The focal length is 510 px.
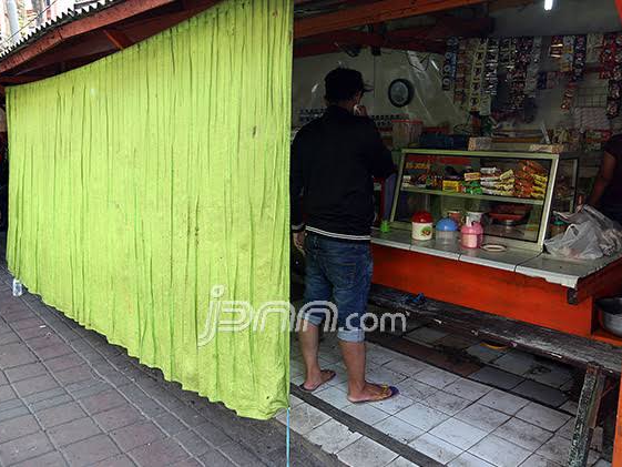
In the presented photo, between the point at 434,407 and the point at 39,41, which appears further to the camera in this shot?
the point at 39,41

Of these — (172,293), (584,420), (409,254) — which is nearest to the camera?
(584,420)

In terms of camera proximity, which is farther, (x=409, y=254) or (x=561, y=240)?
(x=409, y=254)

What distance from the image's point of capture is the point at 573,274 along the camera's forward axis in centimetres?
312

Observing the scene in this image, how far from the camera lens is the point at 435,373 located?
4173 millimetres

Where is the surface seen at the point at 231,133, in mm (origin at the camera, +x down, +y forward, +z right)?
(-549, 2806, -440)

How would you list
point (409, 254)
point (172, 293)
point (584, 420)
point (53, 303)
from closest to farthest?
point (584, 420), point (172, 293), point (409, 254), point (53, 303)

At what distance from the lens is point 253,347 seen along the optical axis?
9.38 feet

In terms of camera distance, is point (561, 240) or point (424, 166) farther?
point (424, 166)

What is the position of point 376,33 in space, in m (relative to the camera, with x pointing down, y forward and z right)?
(-2.10, 5.38, 0.69)

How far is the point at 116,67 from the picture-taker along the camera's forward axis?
375cm

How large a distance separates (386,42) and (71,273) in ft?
13.0

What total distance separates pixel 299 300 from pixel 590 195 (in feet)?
9.89

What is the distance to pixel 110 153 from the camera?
3.97 m

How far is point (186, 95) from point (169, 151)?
15.8 inches

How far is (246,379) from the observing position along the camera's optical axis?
2.93 m

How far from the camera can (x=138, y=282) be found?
3.75m

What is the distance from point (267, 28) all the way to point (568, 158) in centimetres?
253

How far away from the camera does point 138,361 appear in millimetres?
4557

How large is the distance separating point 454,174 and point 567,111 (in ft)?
6.28

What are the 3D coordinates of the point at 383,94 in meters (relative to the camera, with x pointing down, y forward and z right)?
(-1.91, 7.06, 0.99)

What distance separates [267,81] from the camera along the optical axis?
2571mm

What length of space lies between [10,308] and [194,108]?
445 cm
